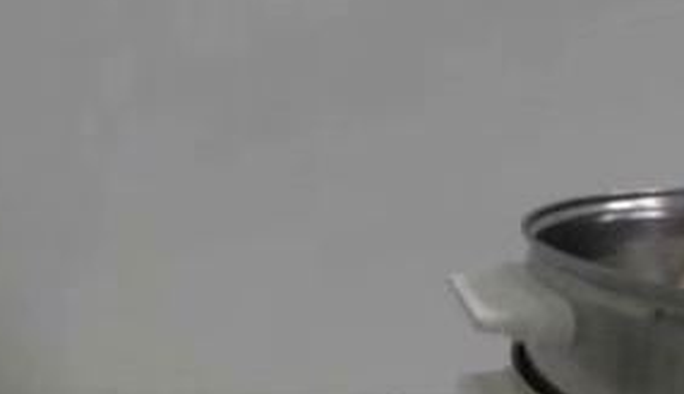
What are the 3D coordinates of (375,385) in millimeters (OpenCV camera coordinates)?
(30, 177, 732)

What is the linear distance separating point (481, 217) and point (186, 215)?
261mm

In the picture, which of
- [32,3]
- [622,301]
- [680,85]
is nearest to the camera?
[622,301]

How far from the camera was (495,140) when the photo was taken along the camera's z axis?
0.699 meters

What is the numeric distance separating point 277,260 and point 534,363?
34.7 cm

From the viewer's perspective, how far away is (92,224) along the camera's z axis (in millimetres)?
687

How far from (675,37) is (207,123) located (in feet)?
1.306

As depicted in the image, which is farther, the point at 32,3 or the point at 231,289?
the point at 231,289

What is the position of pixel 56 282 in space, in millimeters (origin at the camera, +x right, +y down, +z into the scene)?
(-260, 77, 694)

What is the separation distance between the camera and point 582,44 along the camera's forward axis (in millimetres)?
689

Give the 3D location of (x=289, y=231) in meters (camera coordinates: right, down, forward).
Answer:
(-0.048, 0.032, 0.701)

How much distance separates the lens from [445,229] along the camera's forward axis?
2.331 ft

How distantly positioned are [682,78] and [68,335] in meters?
0.584

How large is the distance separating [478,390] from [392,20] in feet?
1.147

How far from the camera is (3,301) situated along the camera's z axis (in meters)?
0.693

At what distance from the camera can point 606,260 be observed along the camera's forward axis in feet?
1.667

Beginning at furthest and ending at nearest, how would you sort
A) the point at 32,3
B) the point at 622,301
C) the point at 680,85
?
the point at 680,85, the point at 32,3, the point at 622,301

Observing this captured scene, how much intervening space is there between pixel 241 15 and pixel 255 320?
26.6 cm

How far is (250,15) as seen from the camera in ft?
2.184

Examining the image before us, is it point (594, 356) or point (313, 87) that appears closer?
point (594, 356)

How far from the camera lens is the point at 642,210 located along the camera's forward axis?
0.525 meters

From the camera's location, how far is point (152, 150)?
68.0 centimetres

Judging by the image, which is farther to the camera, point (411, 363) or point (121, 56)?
point (411, 363)
